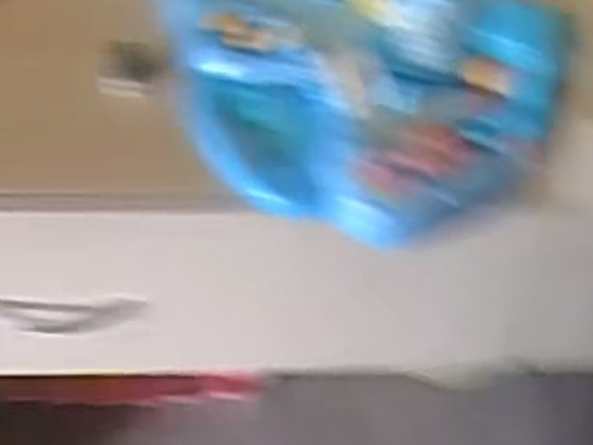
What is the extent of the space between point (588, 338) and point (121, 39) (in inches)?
20.04

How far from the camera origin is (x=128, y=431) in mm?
1385

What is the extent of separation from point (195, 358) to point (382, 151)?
29.8 cm

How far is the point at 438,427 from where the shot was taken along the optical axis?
1.415m

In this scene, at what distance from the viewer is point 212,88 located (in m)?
0.933

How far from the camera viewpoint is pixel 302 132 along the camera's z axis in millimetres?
908

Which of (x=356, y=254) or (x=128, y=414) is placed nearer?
(x=356, y=254)

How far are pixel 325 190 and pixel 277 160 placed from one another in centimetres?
5.6

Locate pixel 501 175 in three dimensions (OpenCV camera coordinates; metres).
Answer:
(0.159, -0.037, 0.850)

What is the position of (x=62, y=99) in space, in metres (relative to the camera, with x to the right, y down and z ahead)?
(-0.197, -0.104, 0.929)

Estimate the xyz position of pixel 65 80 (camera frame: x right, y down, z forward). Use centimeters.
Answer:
(-19.5, -12.0, 93.7)

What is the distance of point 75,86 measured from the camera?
0.932 meters

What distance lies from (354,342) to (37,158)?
328mm

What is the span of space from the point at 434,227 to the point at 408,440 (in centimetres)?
60.6

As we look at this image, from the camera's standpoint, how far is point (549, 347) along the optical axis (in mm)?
1048

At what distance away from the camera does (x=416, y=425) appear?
141.9 centimetres

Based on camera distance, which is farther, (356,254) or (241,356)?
(241,356)

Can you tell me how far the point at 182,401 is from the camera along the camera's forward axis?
1406 millimetres

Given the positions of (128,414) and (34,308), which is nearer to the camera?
(34,308)

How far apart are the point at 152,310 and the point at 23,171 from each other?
174 mm

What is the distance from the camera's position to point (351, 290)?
942mm

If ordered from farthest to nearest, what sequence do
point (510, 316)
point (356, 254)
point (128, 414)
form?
point (128, 414) > point (510, 316) > point (356, 254)

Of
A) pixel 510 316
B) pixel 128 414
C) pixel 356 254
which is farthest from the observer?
pixel 128 414
